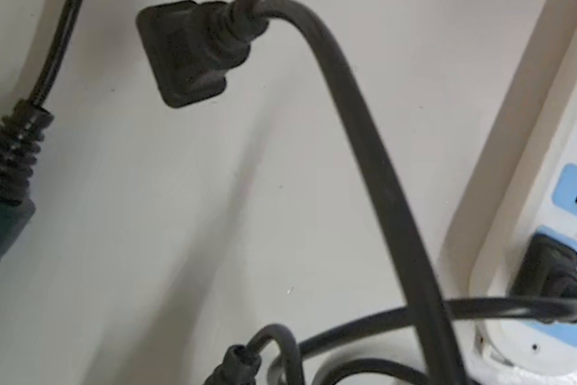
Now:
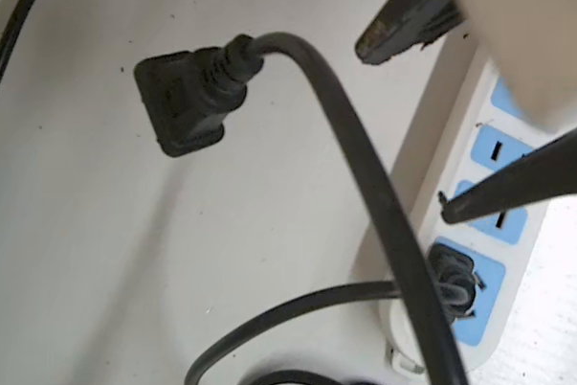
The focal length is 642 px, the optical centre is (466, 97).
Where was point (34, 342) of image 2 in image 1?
[112, 319]
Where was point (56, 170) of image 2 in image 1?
[130, 139]
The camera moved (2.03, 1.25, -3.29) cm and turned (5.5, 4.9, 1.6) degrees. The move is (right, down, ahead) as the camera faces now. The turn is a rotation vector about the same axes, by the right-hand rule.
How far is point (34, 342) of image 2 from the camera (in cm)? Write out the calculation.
In image 1: (112, 319)
Lens distortion: small, but non-square pixels can throw off triangulation
Estimated depth ≈ 24.4 cm
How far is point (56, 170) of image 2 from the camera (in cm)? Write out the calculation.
In image 1: (130, 139)
Lens distortion: small
Without the rotation = (130, 139) rotated by (-5.5, -4.9, -1.6) degrees = (54, 216)
Shift in y = 216 − 170 = 46 px
Pixels from centre = 216 − 97 = 119 px
Depth = (focal length × move down − pixels from centre × move ahead) ÷ shift = (642 × 1.25 − 119 × (-3.29)) ÷ 46 = (802.5 − (-391.51)) ÷ 46 = 1194.01 ÷ 46 = 26.0 cm
